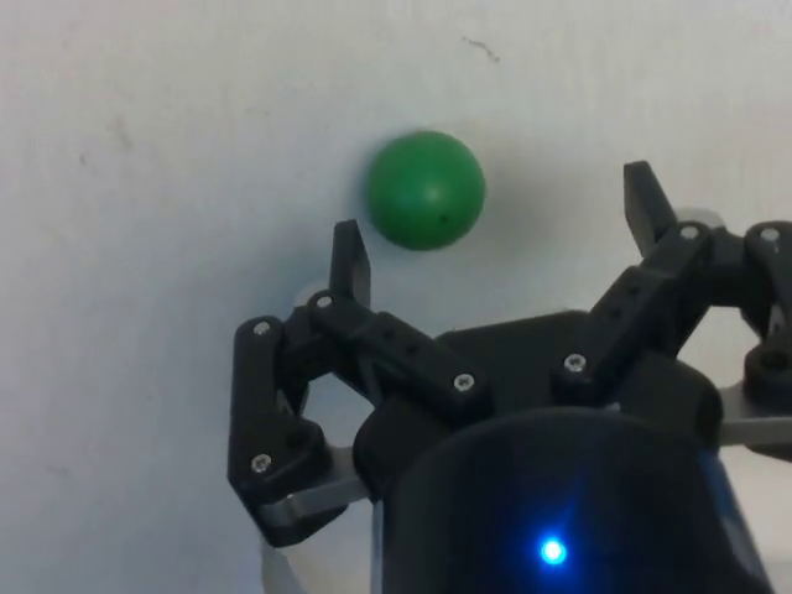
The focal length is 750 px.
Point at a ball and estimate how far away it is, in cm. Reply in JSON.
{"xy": [427, 191], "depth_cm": 25.7}
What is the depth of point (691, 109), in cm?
29.7
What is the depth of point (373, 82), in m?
0.271
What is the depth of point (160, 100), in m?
0.264
